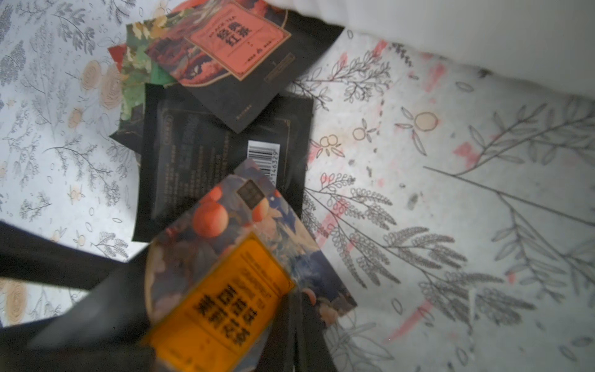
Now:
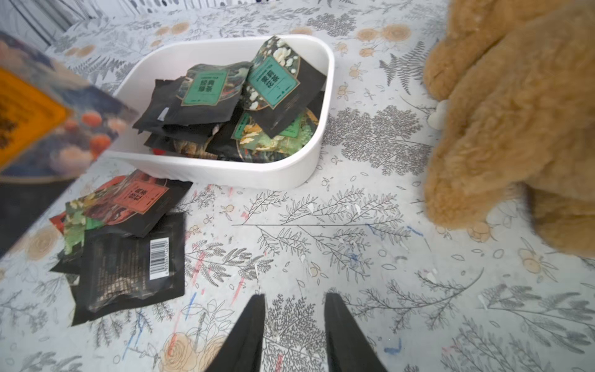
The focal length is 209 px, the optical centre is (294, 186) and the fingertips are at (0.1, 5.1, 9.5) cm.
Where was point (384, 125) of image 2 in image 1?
out of view
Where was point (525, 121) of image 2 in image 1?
out of view
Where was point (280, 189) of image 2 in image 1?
out of view
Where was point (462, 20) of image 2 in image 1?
out of view
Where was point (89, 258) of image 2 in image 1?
[152, 139]
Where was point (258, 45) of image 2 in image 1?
out of view
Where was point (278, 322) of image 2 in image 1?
out of view
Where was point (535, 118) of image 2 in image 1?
out of view
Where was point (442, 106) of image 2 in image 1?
out of view
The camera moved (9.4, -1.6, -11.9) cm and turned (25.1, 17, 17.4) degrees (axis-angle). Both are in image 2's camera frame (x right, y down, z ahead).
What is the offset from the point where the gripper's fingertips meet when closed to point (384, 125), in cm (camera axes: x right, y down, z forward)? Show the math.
Same point in image 1: out of view, so can't triangulate
Estimated depth ≈ 24.1 cm
Right of the camera ≈ 10.3 cm
Down from the camera ≈ -6.5 cm
Offset = (right, down, depth) - fingertips = (10.3, -6.5, 24.1) - (0.1, 5.1, 9.5) = (10.2, -11.6, 14.6) cm
Is that point where the fingertips would close? no
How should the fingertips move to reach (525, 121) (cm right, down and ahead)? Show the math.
Same point in image 1: out of view, so can't triangulate
Estimated depth ≈ 10.7 cm
Right of the camera ≈ 11.9 cm
Down from the camera ≈ -3.1 cm
Offset = (right, down, depth) - fingertips = (11.9, -3.1, 10.7) - (0.1, 5.1, 9.5) = (11.8, -8.2, 1.2) cm
Is that point where the fingertips would close? no
